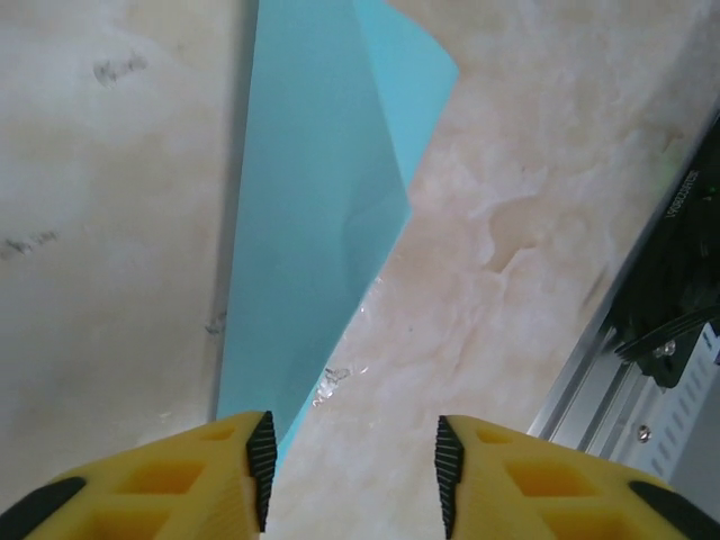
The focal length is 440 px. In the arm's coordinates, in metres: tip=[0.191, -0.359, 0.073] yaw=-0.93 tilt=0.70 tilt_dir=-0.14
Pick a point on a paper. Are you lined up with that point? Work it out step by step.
Paper: at (331, 96)
Where the gripper would land if it went straight down: (266, 383)
Offset right in the image ≈ 0.018 m
Offset up in the image ≈ 0.094 m
Image right, in the arm's axes = (cos(yaw), sin(yaw)) = (cos(-0.93), sin(-0.93)) = (0.598, -0.802)
Image up, in the arm's axes = (-sin(yaw), cos(yaw)) = (0.802, 0.598)
Move = offset right × image right + offset up × image up = 0.018 × (0.598, -0.802) + 0.094 × (0.802, 0.598) = (0.086, 0.042) m
Goal = tip + move = (0.191, -0.359) + (0.086, 0.042) = (0.277, -0.317) m
Length of the move = √(0.086² + 0.042²) = 0.096 m
Lined up (within 0.02 m)? 0.096 ≥ 0.02, so no
